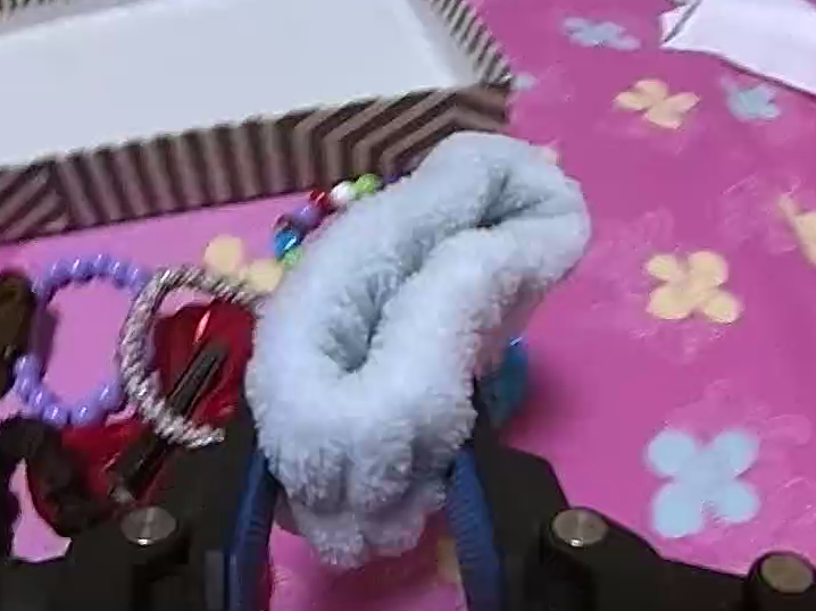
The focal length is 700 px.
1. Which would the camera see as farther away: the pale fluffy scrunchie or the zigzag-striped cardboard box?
The zigzag-striped cardboard box
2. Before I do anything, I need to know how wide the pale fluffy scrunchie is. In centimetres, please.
Around 3.5 cm
